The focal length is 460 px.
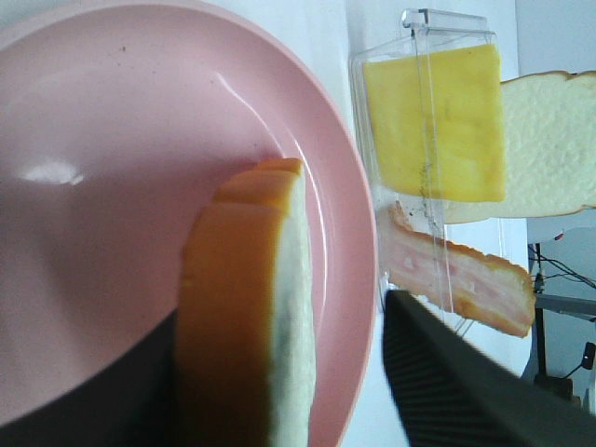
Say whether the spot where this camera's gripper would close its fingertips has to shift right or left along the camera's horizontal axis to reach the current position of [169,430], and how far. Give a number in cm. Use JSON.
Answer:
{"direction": "left", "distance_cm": 2.3}

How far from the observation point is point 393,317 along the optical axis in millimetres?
109

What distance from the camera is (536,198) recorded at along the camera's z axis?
336 millimetres

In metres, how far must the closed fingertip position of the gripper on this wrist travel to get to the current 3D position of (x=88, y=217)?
0.08

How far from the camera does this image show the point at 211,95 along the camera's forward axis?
183 mm

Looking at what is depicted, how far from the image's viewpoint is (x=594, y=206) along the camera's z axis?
1.058ft

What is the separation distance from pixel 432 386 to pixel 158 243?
0.12 metres

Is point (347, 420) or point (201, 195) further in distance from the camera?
point (347, 420)

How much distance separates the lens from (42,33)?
0.12 meters

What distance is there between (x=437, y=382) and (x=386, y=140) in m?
0.21

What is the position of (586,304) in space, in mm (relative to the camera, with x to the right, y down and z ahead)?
(1651, 581, 2642)

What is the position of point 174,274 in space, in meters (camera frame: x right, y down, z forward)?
(-0.047, 0.027, 0.176)

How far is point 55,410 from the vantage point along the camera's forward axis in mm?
69

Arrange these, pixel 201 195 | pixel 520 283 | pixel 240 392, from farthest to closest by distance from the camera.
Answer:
pixel 520 283, pixel 201 195, pixel 240 392

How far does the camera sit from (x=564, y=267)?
321.0cm

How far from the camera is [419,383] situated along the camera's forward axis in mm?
94

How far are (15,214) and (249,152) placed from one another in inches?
3.76

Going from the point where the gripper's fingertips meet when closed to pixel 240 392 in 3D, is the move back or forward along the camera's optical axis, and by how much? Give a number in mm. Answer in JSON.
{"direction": "back", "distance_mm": 44}

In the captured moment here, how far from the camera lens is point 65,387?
0.15 metres

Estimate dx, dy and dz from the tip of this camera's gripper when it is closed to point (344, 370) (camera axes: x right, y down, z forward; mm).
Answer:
(24, 53, 113)

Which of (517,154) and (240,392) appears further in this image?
(517,154)

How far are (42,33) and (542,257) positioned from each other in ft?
12.09

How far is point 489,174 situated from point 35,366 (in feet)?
0.71

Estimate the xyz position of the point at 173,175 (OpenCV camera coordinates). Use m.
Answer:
(-0.046, -0.010, 0.174)

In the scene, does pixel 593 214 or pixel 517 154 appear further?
pixel 593 214

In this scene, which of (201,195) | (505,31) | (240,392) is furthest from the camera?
(505,31)

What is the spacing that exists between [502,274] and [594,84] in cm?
15.4
